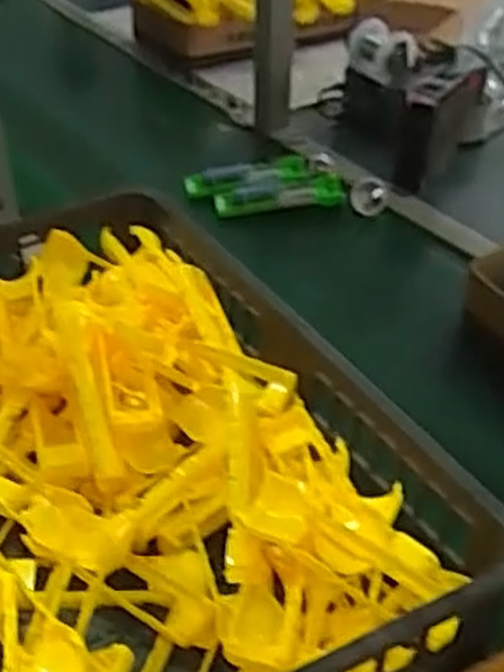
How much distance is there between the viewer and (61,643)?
602 mm

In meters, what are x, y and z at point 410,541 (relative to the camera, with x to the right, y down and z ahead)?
(0.114, 0.150, 0.636)

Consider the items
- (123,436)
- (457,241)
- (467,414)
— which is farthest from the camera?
(457,241)

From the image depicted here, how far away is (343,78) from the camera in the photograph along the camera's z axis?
4.785 ft

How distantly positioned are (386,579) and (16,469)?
335 mm

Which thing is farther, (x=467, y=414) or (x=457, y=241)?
(x=457, y=241)

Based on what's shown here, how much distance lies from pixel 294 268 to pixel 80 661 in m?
0.72

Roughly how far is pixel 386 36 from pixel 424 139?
18.1 cm

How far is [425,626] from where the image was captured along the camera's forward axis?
536mm

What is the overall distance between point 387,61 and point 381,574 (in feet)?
3.15

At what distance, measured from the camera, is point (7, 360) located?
0.81m

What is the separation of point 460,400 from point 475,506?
0.31m

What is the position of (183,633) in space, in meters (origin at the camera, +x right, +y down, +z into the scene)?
(-0.051, 0.224, 0.632)

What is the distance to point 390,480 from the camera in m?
0.68

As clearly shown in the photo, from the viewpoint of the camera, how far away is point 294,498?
2.105 ft

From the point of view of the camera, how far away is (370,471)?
0.70 m

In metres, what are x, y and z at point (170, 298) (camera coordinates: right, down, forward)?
(-0.080, -0.034, 0.850)

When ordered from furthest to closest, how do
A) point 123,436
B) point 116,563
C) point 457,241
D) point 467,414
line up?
point 457,241 > point 467,414 > point 123,436 > point 116,563

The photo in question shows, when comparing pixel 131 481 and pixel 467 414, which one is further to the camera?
pixel 467 414

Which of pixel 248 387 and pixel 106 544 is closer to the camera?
pixel 106 544

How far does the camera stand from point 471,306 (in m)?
0.94

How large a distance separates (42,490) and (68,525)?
4.7 centimetres

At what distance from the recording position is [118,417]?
72.0cm
